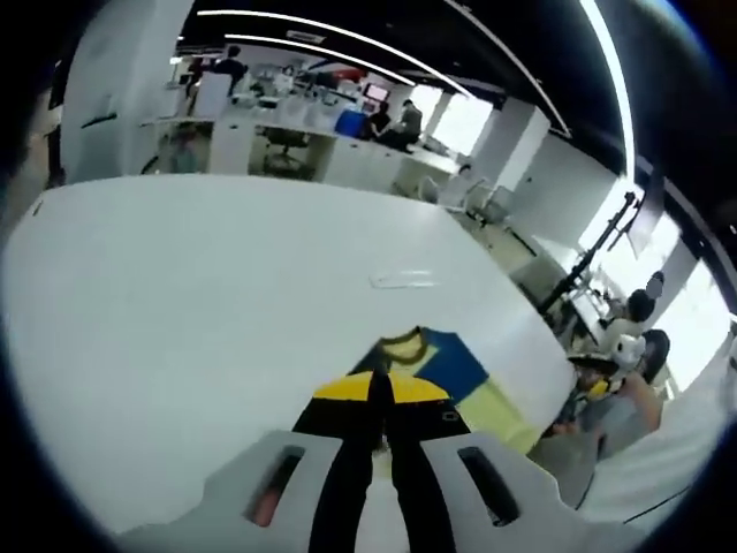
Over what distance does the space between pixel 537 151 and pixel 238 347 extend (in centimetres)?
580.1

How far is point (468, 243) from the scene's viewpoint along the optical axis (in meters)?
1.13

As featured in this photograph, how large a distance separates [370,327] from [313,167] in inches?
102.87

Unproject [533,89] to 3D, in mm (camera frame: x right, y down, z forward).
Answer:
(2695, -3148, 2682)

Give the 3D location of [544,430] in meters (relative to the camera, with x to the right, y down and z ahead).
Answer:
(0.447, 0.430, 0.437)

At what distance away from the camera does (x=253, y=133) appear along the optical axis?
1.69 metres

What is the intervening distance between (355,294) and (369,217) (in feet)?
1.41

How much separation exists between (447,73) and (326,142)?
4.88m

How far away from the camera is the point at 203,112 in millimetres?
1351

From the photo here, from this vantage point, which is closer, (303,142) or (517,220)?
(303,142)

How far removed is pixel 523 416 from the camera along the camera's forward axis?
1.510ft

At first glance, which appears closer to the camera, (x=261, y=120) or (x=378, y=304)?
(x=378, y=304)

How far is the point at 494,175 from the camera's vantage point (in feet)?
12.63

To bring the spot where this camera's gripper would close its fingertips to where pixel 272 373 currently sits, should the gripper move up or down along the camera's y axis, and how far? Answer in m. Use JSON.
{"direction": "down", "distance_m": 0.125}

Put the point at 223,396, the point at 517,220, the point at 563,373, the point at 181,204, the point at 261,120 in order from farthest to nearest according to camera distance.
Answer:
the point at 517,220, the point at 261,120, the point at 563,373, the point at 181,204, the point at 223,396

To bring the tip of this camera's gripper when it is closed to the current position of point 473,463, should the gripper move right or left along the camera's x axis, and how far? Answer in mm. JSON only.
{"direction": "right", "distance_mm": 29}

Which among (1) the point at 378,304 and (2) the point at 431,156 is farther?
(2) the point at 431,156

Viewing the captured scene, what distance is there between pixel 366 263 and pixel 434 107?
7369 mm

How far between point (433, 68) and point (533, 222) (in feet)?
14.61

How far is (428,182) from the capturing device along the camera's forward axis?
240.3 cm

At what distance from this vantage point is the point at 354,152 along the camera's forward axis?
2.23m

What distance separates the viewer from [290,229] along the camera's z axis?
0.68m

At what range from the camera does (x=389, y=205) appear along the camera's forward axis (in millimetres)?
1104

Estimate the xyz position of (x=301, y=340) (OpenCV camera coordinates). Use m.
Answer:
(-0.147, 0.133, 0.437)

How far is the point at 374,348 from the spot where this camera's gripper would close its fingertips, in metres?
0.38

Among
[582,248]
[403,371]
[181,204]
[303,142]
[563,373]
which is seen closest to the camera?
[403,371]

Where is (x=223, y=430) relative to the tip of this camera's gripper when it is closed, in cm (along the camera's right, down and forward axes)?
(-22.9, 18.8, 12.7)
